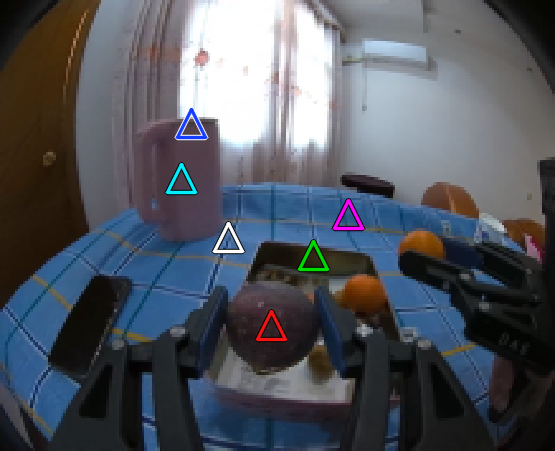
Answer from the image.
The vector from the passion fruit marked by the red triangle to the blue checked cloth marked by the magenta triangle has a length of 40.7 cm.
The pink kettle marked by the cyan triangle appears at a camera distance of 31.2 cm.
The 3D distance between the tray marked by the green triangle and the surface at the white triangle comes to 16.8 cm.
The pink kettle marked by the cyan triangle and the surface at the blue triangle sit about 9.3 cm from each other.
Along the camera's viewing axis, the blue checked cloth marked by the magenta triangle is 44.7 cm out.
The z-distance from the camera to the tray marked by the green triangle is 27.5 cm.
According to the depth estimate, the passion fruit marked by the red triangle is 8.8 cm from the camera.
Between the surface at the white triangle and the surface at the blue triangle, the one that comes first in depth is the surface at the blue triangle.
